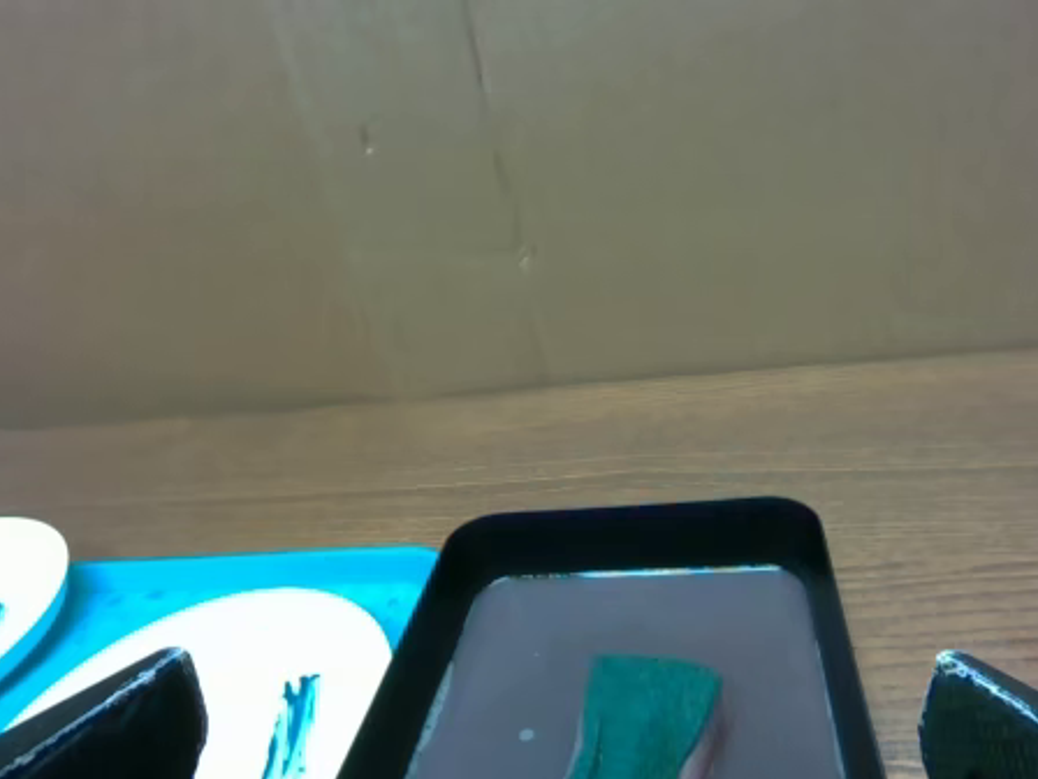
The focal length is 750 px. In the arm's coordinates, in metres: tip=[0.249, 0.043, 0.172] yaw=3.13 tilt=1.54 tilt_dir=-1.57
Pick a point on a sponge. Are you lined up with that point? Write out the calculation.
Sponge: at (636, 731)
Where the gripper would land if lowered straight down: below the image
Offset right in the image ≈ 0.001 m
Offset up in the image ≈ 0.125 m
Image right, in the arm's axes = (cos(yaw), sin(yaw)) = (cos(3.13), sin(3.13)) = (-1.000, 0.012)
Image up, in the arm's axes = (-sin(yaw), cos(yaw)) = (-0.012, -1.000)
Move = offset right × image right + offset up × image up = 0.001 × (-1.000, 0.012) + 0.125 × (-0.012, -1.000) = (-0.003, -0.125) m
Target = tip + move = (0.249, 0.043) + (-0.003, -0.125) = (0.246, -0.082) m
Length of the move = √((-0.003)² + (-0.125)²) = 0.125 m
Lined up (within 0.02 m)? 0.125 ≥ 0.02, so no
